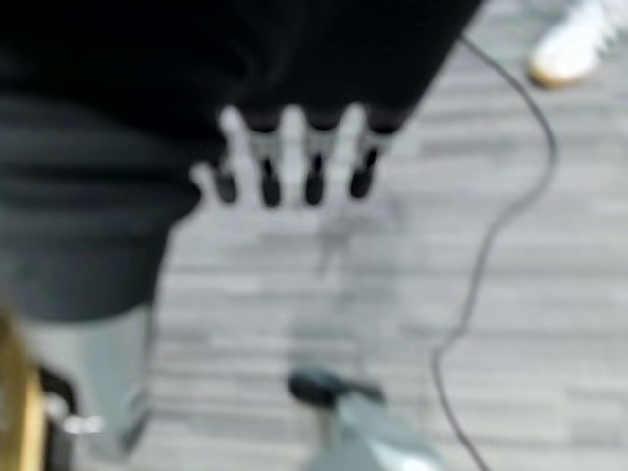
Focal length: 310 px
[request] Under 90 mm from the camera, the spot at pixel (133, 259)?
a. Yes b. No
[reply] b. No
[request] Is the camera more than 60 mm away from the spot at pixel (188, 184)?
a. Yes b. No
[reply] a. Yes
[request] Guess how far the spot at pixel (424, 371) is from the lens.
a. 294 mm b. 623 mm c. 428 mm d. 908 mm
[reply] b. 623 mm
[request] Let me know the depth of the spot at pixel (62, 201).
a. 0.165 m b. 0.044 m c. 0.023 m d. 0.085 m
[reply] d. 0.085 m
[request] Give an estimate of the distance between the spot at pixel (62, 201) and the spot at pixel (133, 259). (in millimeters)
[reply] 31 mm.
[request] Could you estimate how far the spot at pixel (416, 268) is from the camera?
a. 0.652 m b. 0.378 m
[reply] a. 0.652 m
